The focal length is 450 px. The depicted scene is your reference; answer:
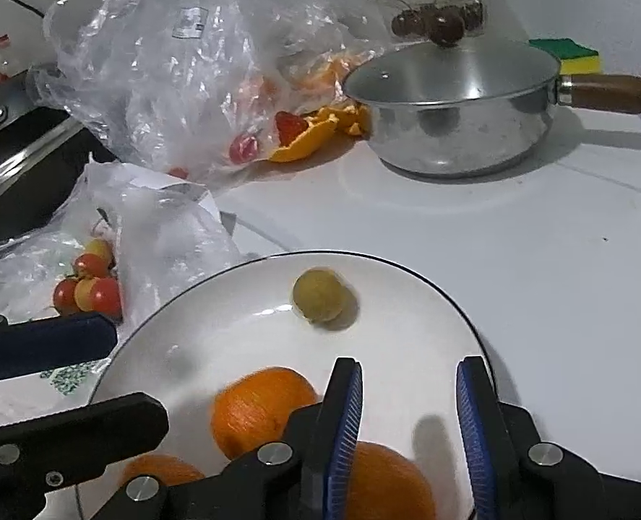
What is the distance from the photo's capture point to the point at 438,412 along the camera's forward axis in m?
0.158

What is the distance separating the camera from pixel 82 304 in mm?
286

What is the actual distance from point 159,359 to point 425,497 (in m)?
0.150

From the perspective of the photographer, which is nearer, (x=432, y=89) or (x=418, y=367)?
(x=418, y=367)

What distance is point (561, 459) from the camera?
0.220ft

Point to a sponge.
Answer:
(567, 53)

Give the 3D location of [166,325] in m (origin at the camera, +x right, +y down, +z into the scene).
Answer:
(-0.080, 0.033, 0.220)

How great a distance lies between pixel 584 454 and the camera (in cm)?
13.4

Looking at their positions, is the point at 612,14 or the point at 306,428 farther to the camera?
the point at 612,14

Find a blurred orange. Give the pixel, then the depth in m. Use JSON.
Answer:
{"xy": [385, 510], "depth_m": 0.105}

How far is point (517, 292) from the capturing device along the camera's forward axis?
20.6cm

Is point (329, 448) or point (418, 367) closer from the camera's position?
point (329, 448)

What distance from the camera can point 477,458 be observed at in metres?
0.079

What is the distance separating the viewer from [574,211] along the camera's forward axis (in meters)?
0.240

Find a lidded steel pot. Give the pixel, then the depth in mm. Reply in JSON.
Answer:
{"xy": [457, 119], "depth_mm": 259}

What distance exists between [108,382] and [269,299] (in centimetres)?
9.3

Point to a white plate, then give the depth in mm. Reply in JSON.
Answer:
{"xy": [242, 315], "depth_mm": 227}

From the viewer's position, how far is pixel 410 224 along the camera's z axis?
0.897 ft

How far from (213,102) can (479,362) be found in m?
0.330

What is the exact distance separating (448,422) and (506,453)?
0.271 ft

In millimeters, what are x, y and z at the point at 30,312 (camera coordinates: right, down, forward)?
(-254, 45, 325)
